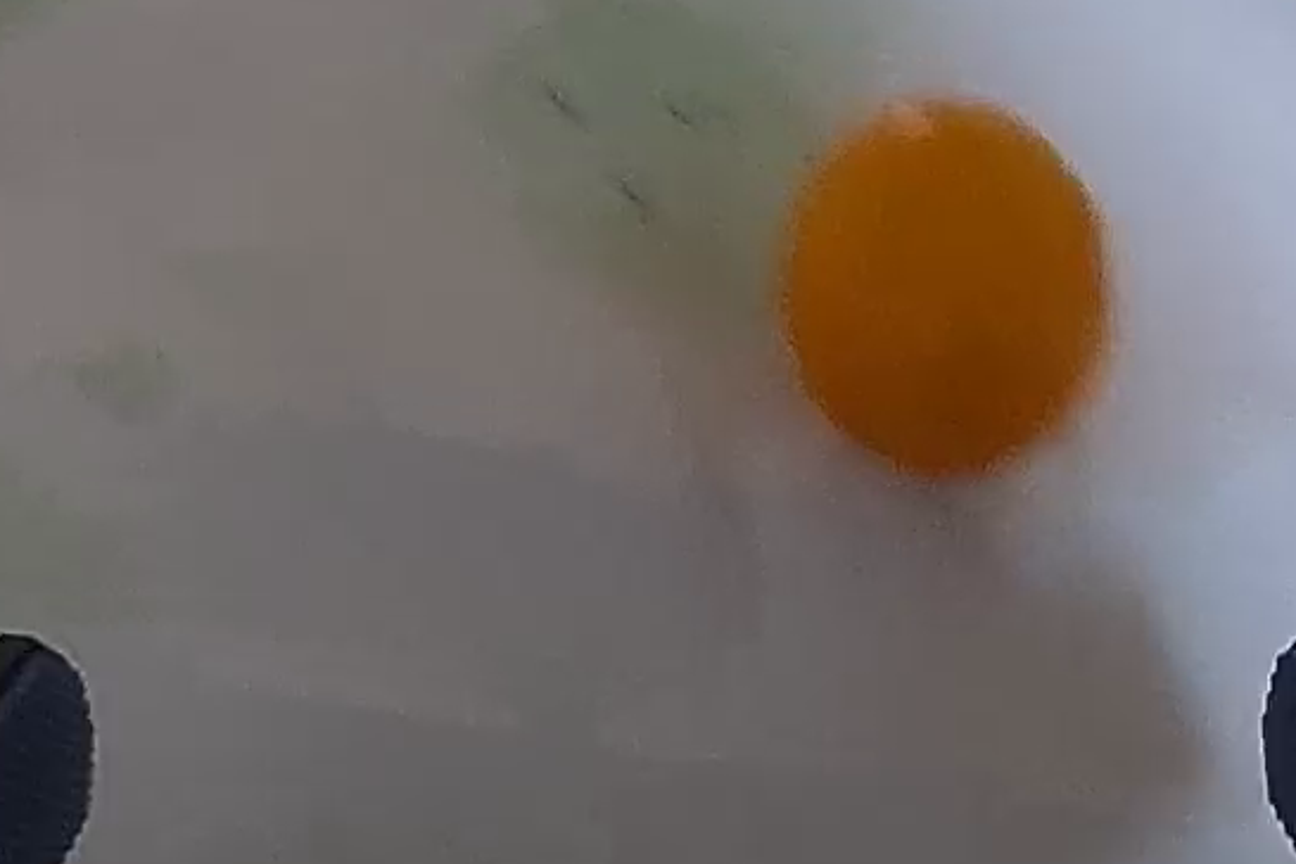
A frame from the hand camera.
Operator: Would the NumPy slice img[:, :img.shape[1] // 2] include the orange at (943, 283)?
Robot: no
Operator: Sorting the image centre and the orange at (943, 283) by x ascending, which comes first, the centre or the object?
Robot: the centre
